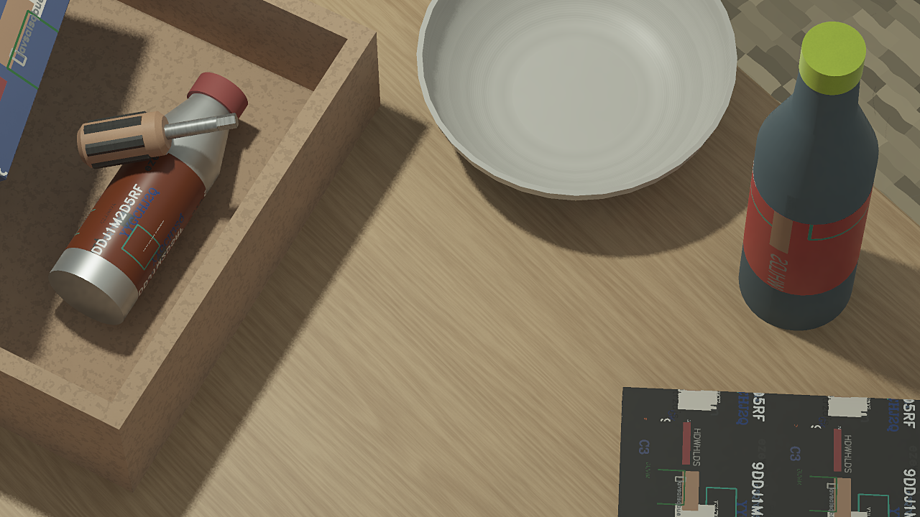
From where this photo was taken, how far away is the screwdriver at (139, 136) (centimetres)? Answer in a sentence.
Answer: In camera coordinates, the screwdriver at (139, 136) has a depth of 178 centimetres.
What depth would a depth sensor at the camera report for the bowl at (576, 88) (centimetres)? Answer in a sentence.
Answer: The bowl at (576, 88) has a depth from the camera of 187 centimetres.
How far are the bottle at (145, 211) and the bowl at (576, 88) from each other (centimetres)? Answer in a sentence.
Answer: The bowl at (576, 88) lies at a distance from the bottle at (145, 211) of about 25 centimetres.
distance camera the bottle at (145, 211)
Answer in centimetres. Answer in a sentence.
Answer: Seen from the camera, the bottle at (145, 211) lies at a depth of 179 centimetres.
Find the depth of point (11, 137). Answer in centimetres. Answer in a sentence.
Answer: Seen from the camera, point (11, 137) lies at a depth of 172 centimetres.
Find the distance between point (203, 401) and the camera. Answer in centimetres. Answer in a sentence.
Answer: The distance between the camera and point (203, 401) comes out to 179 centimetres.
